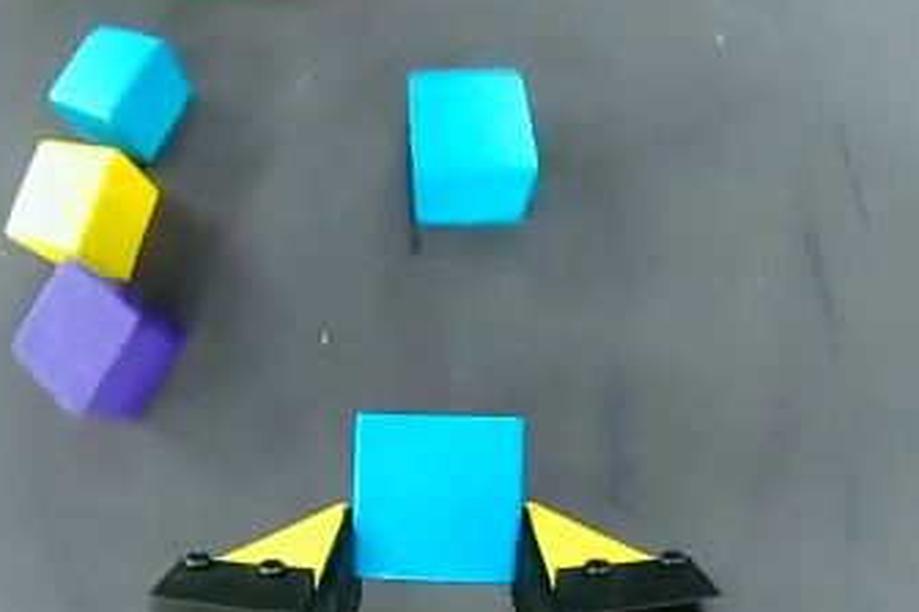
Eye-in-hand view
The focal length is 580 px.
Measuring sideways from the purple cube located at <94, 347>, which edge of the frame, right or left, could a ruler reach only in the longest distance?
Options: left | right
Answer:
right
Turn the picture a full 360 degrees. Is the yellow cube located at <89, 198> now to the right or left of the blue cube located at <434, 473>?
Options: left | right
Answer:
left
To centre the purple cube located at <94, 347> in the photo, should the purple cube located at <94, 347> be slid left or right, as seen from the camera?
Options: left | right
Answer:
right
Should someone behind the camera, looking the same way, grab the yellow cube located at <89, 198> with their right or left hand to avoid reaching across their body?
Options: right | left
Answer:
left
